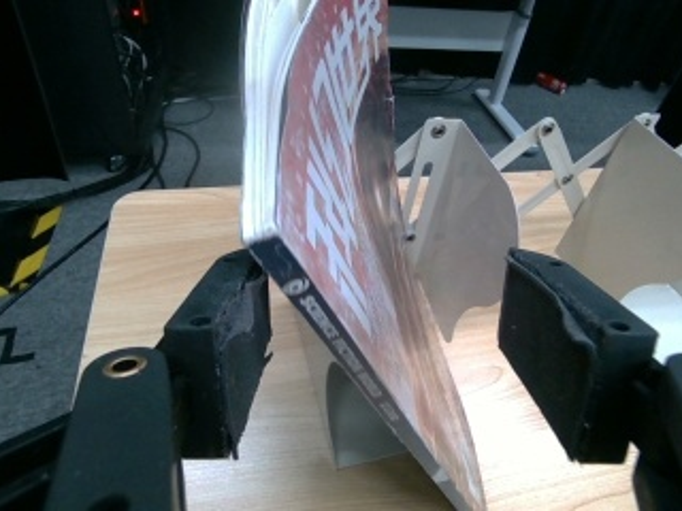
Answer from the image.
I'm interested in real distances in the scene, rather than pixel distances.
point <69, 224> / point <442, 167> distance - 1.26 m
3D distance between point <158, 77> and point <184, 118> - 0.16 m
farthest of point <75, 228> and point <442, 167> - point <75, 228>
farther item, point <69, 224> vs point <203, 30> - point <203, 30>
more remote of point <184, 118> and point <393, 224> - point <184, 118>
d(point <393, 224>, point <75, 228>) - 1.25 m
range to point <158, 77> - 1.68 m
